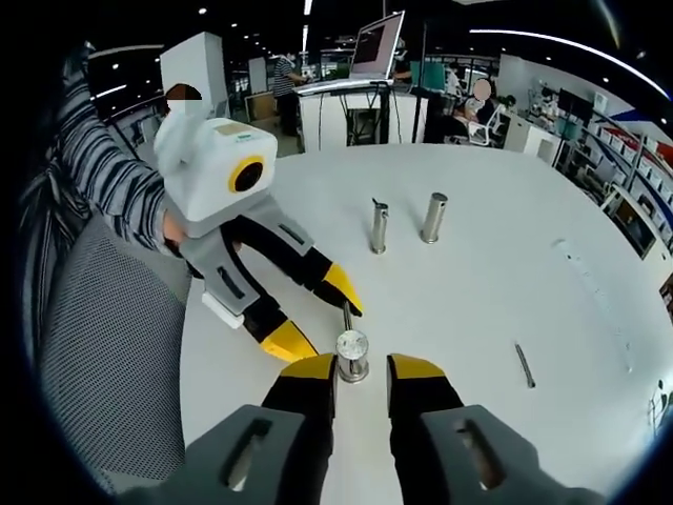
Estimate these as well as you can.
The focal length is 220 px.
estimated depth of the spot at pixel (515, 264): 10 in
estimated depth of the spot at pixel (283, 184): 15 in
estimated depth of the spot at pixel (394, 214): 13 in
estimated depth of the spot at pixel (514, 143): 86 in
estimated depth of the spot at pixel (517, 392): 5 in
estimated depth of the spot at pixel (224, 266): 5 in
